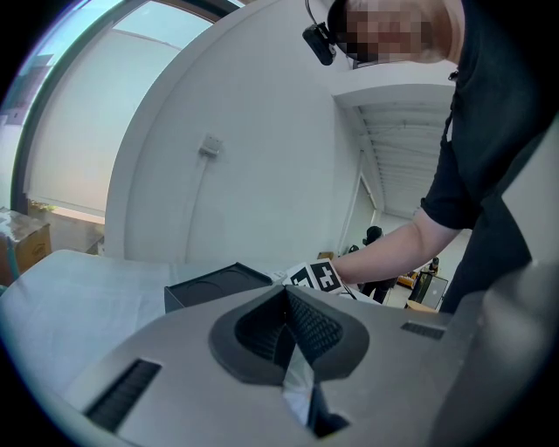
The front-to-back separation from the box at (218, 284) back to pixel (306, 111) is 58.5 cm.
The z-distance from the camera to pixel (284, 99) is 71.6 cm.
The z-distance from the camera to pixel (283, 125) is 77.4 cm.
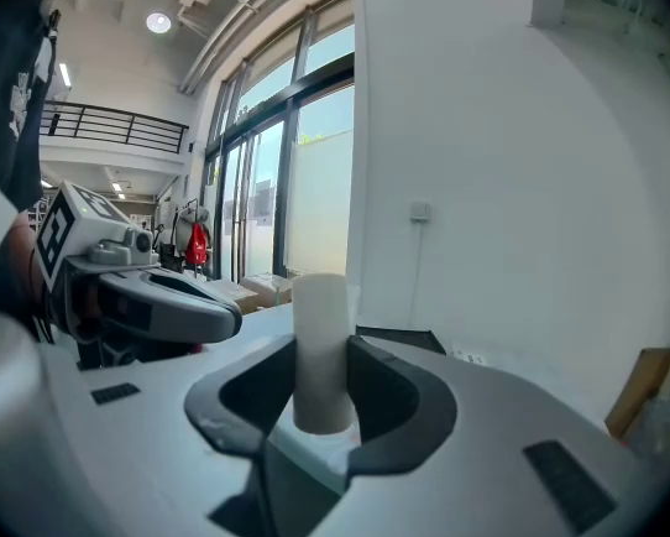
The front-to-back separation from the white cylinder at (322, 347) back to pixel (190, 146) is 266.0 cm.
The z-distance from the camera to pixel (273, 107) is 161.0 cm.
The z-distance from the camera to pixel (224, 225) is 257.0 cm.
